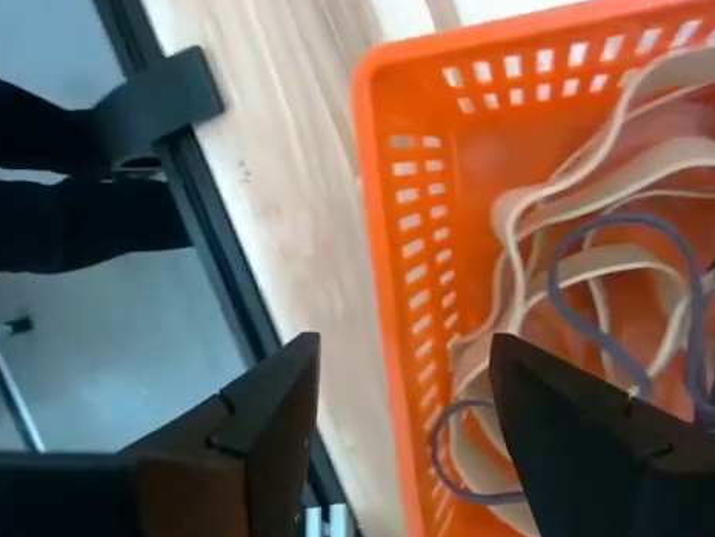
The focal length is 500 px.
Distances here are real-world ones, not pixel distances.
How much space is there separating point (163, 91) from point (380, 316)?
0.421ft

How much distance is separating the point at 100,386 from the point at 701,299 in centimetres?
152.6

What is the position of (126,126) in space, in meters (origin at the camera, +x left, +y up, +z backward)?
(0.090, 0.055, -0.194)

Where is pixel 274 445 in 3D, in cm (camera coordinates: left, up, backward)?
(1.2, -2.5, -7.0)

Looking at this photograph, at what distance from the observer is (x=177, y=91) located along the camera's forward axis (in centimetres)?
18.6

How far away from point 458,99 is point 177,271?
46.01 inches

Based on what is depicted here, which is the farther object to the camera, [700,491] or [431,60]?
[431,60]

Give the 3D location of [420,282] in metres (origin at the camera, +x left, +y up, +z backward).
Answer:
(-0.017, -0.004, -0.136)

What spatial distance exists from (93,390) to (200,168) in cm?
142.7

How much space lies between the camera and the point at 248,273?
8.01 inches

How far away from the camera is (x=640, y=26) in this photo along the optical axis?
0.100 meters

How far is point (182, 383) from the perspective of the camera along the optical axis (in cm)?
128.5

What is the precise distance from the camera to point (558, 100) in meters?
0.142

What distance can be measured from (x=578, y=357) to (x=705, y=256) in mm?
49

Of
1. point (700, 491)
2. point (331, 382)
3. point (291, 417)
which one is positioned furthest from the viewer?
point (331, 382)

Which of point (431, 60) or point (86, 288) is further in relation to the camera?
point (86, 288)

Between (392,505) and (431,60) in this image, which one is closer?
(431,60)

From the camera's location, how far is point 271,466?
0.228 feet

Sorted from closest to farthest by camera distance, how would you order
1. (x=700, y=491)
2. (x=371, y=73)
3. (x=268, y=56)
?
(x=700, y=491) → (x=371, y=73) → (x=268, y=56)

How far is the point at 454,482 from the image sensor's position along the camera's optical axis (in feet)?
0.466

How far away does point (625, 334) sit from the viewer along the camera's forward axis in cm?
16.0

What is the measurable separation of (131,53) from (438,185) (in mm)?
133

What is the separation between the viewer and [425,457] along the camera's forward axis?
0.134 m
